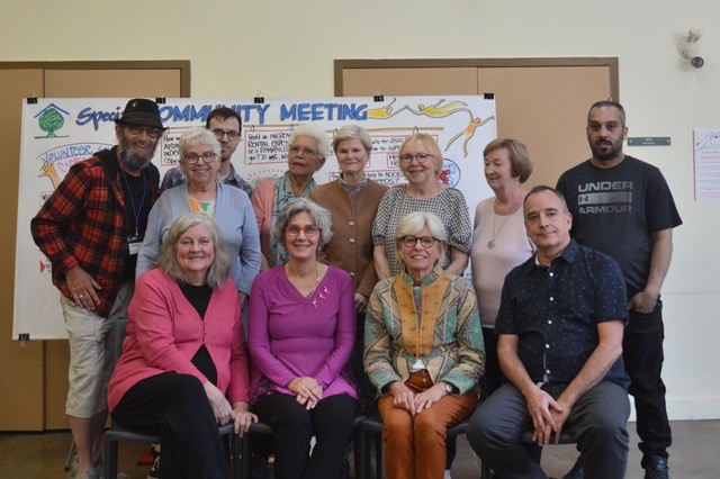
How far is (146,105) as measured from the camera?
2.94 m

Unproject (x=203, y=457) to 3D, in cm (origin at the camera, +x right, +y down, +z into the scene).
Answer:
(-54, 74, 220)

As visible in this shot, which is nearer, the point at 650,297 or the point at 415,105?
the point at 650,297

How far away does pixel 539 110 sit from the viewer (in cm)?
400

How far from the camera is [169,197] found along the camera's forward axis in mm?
2789

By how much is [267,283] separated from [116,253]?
2.36 feet

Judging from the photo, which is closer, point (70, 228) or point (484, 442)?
point (484, 442)

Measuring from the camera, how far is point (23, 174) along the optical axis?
12.0 ft

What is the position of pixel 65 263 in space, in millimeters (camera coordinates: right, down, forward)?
(-1258, 103, 2760)

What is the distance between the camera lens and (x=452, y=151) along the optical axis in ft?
12.4

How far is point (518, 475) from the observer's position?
2299 millimetres

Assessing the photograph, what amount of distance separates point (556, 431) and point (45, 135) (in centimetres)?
314

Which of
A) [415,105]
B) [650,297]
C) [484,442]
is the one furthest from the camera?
[415,105]

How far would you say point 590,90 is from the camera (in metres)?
4.01

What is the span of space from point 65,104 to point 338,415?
256 centimetres

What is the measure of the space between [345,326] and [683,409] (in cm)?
259

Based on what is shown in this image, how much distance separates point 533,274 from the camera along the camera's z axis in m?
2.45

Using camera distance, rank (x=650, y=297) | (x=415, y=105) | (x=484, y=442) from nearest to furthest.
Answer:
(x=484, y=442) → (x=650, y=297) → (x=415, y=105)

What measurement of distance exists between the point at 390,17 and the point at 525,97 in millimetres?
969

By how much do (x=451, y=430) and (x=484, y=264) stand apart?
776 mm

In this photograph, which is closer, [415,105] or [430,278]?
[430,278]

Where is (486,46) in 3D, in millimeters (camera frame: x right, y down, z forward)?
(785, -1197, 4004)

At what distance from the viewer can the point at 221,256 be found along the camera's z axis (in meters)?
2.54
